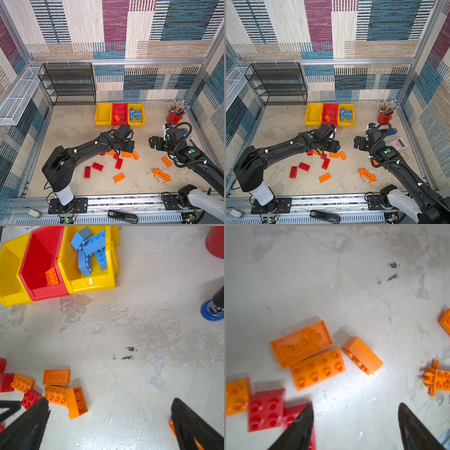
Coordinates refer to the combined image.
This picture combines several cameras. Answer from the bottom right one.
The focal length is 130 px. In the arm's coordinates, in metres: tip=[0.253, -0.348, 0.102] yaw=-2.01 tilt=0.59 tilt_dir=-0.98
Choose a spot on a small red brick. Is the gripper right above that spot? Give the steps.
Small red brick: pixel (266, 410)
Where the gripper would land: (333, 376)
Gap right in the image ≈ -0.074 m
Gap up in the image ≈ -0.021 m
Image right, in the arm's axes = (cos(yaw), sin(yaw)) = (cos(-2.01), sin(-2.01)) = (-0.425, -0.905)
Image up, in the arm's axes = (-sin(yaw), cos(yaw)) = (0.905, -0.425)
Move = gap right × image right + gap up × image up = -0.074 × (-0.425, -0.905) + (-0.021) × (0.905, -0.425) = (0.012, 0.076) m
New position = tip + move = (0.253, -0.348) + (0.012, 0.076) = (0.265, -0.272) m
Length of the move = √(0.012² + 0.076²) = 0.077 m
Lined up (within 0.02 m)? 0.077 ≥ 0.02, so no
